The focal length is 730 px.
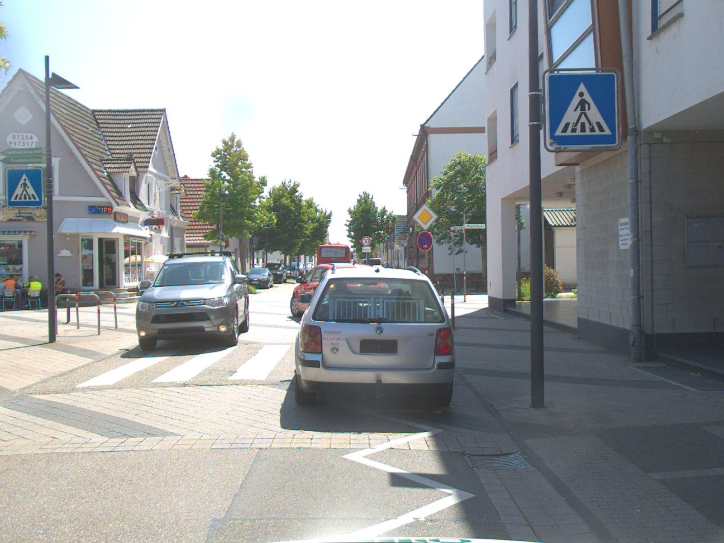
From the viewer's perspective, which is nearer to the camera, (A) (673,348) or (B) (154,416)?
(B) (154,416)

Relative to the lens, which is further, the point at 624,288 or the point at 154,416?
the point at 624,288

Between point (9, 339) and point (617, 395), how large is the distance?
1321 cm

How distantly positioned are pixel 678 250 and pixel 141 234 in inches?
1113

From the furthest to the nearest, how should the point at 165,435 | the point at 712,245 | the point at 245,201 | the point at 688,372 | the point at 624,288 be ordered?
the point at 245,201
the point at 624,288
the point at 712,245
the point at 688,372
the point at 165,435

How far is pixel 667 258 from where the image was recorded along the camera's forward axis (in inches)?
411

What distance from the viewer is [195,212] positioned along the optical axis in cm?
4496

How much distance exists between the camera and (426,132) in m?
44.7

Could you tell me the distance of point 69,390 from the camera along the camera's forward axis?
9.65 m

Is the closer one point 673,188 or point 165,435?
point 165,435

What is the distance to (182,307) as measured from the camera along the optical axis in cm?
1327

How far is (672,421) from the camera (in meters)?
6.69

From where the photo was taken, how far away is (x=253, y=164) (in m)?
45.0

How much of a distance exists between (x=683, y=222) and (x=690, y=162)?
830 mm

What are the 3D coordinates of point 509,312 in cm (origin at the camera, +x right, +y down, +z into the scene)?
(418, 112, 2065)

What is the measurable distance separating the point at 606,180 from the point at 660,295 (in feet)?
8.32

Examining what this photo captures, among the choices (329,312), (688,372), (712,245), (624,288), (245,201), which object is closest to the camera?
(329,312)

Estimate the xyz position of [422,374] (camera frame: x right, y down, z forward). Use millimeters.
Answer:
(581, 950, 7043)

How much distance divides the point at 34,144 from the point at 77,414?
26.0 meters

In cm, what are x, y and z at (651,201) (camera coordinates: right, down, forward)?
(417, -96, 1044)

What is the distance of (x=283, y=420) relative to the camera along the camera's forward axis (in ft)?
23.7

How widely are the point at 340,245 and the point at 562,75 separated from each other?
47218mm

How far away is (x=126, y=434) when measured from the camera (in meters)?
6.78
